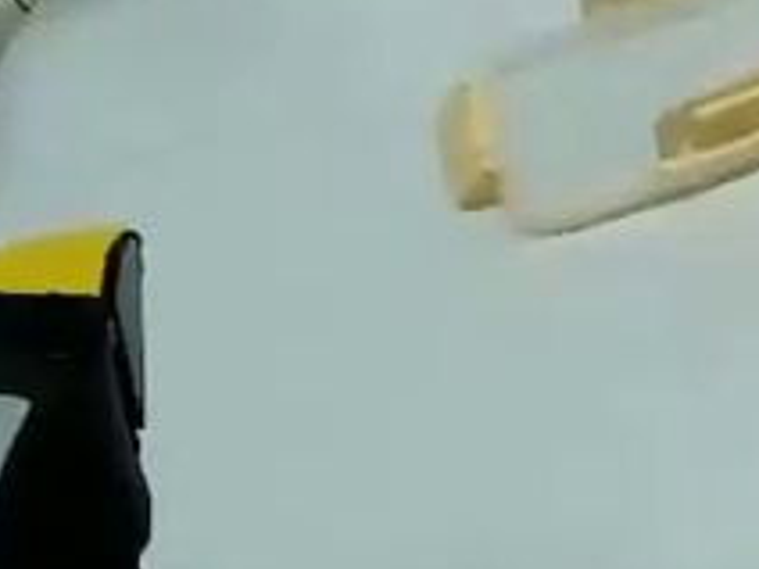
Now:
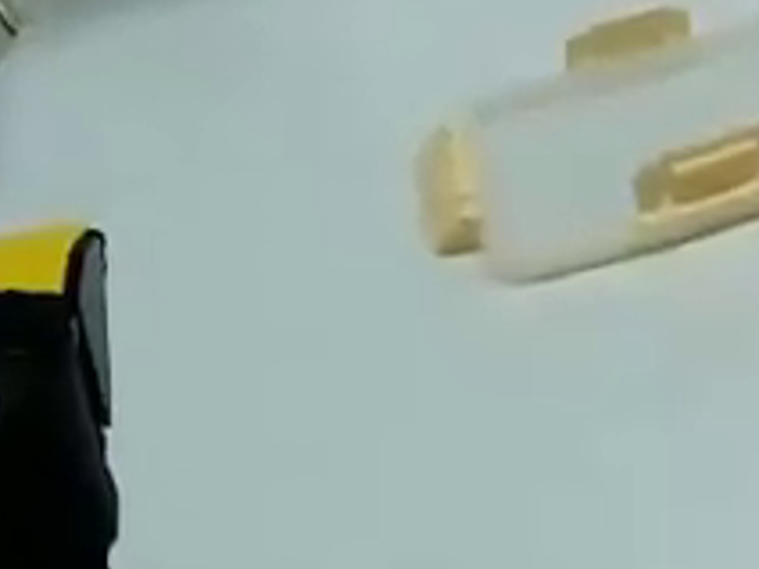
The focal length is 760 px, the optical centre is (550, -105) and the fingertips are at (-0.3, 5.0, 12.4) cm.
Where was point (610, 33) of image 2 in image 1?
out of view
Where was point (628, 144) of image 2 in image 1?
[648, 91]
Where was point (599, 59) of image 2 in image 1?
[616, 4]
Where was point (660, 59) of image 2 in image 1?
[678, 1]
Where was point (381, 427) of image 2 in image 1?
[406, 389]
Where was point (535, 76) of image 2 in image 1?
[550, 27]
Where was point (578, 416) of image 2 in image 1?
[604, 370]
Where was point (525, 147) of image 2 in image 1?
[544, 98]
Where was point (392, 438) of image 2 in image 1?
[417, 400]
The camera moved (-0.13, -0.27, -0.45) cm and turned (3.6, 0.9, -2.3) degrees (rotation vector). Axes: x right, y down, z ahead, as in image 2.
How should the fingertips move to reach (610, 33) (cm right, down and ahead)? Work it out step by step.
In image 1: out of view, so can't triangulate
Depth ≈ 34.5 cm
Right of the camera ≈ 2.8 cm
Down from the camera ≈ 6.4 cm
Offset = (right, down, depth) - fingertips = (2.8, 6.4, 34.5) - (-0.3, 5.0, 12.4) = (3.1, 1.4, 22.1) cm
Is that point where the fingertips would close? no
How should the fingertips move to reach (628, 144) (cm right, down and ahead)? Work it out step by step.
In image 1: (648, 91)
Lens distortion: small
Corrected for the turn = (648, 91) rotated by (-3.6, -0.9, 2.3) degrees = (629, 146)
Parallax in y = 146 - 144 = 2 px, too small to triangulate
Depth ≈ 31.0 cm
Right of the camera ≈ 3.3 cm
Down from the camera ≈ 10.6 cm
Offset = (right, down, depth) - fingertips = (3.3, 10.6, 31.0) - (-0.3, 5.0, 12.4) = (3.6, 5.6, 18.6) cm
Is that point where the fingertips would close? no
